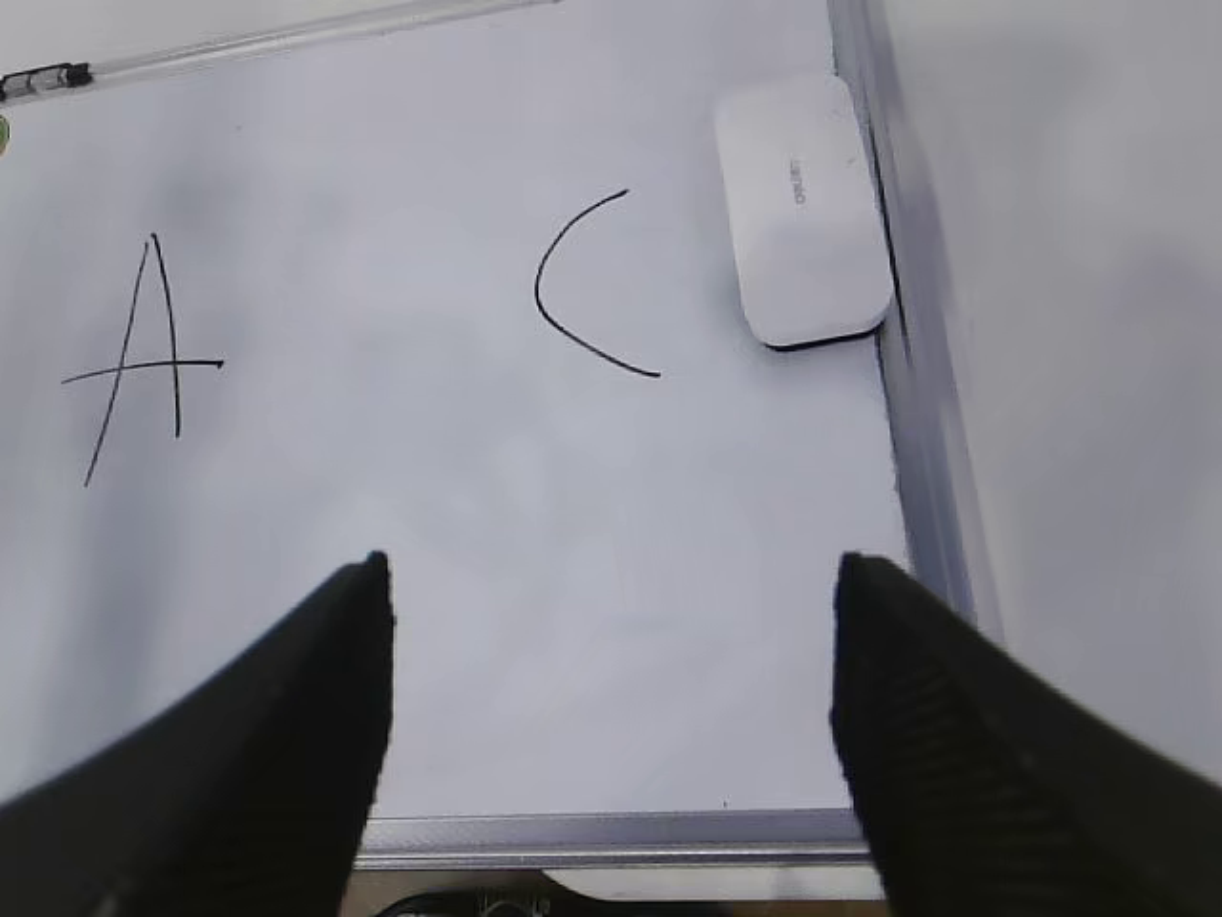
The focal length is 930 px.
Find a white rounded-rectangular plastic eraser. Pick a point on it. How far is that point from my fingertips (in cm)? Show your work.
Where the fingertips would meet: pixel (606, 620), depth: about 12.1 cm
White rounded-rectangular plastic eraser: pixel (812, 258), depth: about 39.0 cm
Ahead = object depth - fingertip depth = 39.0 - 12.1 = 26.9 cm
Right of the fingertips: about 8.3 cm
Down from the fingertips: about -9.4 cm
Distance = sqrt(ahead^2 + right^2 + down^2) = sqrt(26.9^2 + 8.3^2 + (-9.4)^2) = 29.7 cm
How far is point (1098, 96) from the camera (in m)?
0.430
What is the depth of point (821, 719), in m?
0.354
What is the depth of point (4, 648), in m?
0.445
